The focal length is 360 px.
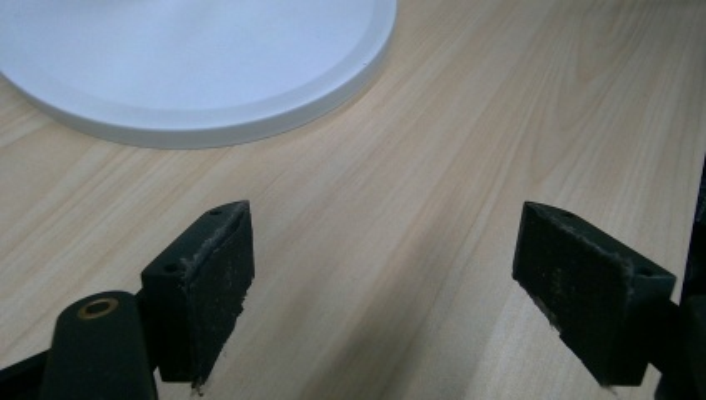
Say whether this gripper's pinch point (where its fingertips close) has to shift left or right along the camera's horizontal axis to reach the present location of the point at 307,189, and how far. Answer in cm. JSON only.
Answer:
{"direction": "left", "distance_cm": 2.9}

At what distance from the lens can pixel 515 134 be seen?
0.589 ft

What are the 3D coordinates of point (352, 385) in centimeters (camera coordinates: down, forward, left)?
(6.2, 12.0, 0.0)

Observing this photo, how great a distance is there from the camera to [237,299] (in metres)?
0.08

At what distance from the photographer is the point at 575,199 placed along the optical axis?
0.540 ft

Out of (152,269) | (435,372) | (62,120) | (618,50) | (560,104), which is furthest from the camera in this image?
(618,50)

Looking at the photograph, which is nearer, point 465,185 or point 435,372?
point 435,372

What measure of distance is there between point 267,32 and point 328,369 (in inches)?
6.23

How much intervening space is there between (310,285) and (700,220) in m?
0.18

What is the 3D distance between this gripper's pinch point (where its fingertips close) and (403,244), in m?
0.04

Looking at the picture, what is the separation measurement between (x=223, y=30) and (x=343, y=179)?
3.92 inches

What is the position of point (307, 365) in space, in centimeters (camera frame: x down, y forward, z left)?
(5.6, 12.1, 1.6)

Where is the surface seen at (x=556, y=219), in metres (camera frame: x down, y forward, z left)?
(0.004, 0.082, -0.046)

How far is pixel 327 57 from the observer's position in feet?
0.58

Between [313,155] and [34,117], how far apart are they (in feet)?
0.40

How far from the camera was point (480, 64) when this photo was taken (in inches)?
7.92

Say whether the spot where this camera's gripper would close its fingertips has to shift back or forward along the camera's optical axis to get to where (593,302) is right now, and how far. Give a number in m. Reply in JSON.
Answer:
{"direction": "back", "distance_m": 0.043}

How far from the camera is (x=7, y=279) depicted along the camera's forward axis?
125 millimetres

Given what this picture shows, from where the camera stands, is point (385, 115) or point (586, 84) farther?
point (586, 84)

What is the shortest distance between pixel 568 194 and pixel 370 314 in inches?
4.26

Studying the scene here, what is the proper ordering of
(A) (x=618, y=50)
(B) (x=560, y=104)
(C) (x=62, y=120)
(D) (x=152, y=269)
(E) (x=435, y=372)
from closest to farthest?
(D) (x=152, y=269) → (E) (x=435, y=372) → (C) (x=62, y=120) → (B) (x=560, y=104) → (A) (x=618, y=50)

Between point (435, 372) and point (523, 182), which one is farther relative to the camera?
point (523, 182)

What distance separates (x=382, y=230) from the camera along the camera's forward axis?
0.15m

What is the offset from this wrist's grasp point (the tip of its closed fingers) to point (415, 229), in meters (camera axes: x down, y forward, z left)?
(0.004, 0.036, -0.016)

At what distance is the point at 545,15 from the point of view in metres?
0.23

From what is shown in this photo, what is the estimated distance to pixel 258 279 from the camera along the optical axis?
133 mm

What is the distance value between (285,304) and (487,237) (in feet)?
0.28
